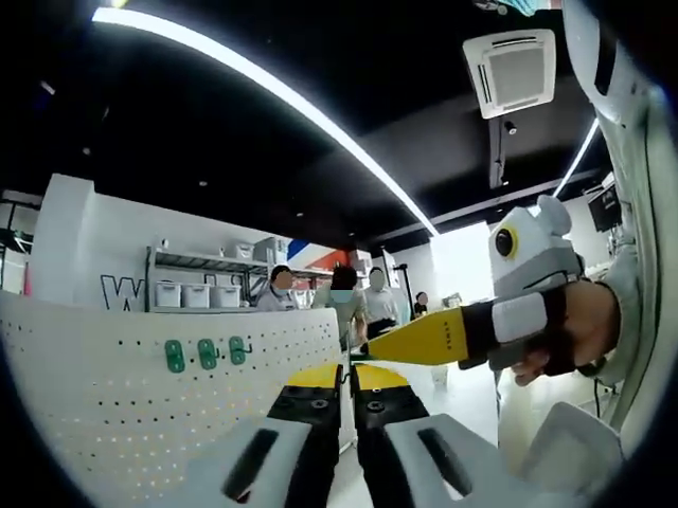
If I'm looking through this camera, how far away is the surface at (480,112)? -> It's about 1.927 m away.
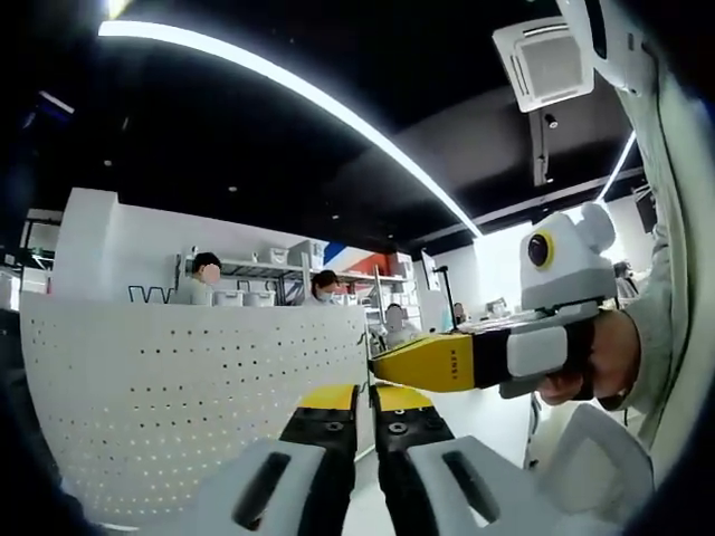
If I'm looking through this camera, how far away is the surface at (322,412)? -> It's about 0.079 m away.
